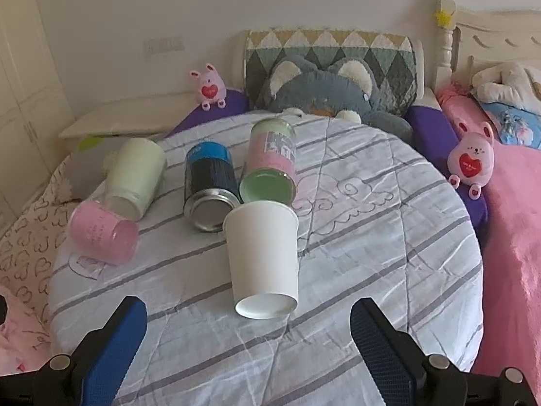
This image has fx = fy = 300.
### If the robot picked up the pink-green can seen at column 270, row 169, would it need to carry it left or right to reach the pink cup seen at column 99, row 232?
Left.

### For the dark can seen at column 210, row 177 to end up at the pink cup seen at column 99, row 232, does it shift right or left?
Left.

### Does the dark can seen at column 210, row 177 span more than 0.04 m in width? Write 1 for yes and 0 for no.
1

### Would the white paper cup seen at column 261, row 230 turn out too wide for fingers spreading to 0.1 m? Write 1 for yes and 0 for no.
0

